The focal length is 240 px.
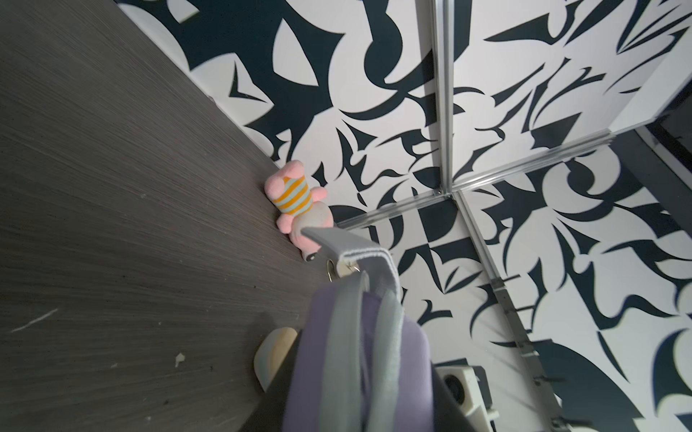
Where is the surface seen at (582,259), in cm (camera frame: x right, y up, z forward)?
(64.2, -13.6, 67.6)

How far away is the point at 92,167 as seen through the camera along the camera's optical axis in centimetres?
22.0

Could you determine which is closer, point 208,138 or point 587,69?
point 208,138

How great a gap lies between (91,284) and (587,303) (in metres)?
0.95

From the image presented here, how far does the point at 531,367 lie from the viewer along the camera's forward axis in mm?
614

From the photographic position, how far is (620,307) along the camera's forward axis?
2.003 ft

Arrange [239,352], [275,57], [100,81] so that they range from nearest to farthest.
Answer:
[100,81] < [239,352] < [275,57]

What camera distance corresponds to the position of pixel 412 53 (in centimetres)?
46.5

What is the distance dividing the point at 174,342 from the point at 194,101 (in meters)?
0.32

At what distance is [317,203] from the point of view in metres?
0.53

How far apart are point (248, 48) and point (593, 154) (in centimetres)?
102.2

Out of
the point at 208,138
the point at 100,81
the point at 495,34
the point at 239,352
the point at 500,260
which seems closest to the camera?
the point at 100,81

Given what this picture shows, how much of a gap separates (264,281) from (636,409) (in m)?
0.84

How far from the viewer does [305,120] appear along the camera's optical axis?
540 millimetres

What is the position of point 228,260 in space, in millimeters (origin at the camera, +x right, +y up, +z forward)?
(-177, -70, 345)

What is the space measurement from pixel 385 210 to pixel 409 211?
0.305 ft

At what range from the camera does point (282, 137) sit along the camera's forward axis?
1.851 ft

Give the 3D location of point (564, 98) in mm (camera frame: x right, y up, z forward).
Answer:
(549, 266, 629)

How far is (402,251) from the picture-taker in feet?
2.83

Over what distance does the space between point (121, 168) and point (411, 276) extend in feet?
2.50

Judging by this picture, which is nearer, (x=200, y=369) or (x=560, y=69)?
(x=200, y=369)

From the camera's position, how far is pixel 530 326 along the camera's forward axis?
2.149 ft

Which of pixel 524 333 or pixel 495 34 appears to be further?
pixel 524 333
